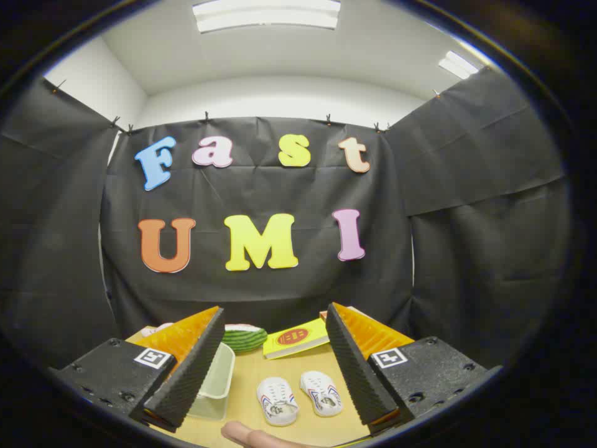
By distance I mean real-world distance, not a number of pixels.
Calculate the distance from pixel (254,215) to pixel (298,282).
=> 446 mm
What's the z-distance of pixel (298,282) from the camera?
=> 962 mm
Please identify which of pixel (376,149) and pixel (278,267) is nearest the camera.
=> pixel (278,267)
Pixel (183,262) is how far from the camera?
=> 853 mm
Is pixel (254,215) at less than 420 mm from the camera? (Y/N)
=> N
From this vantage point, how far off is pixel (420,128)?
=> 910 mm
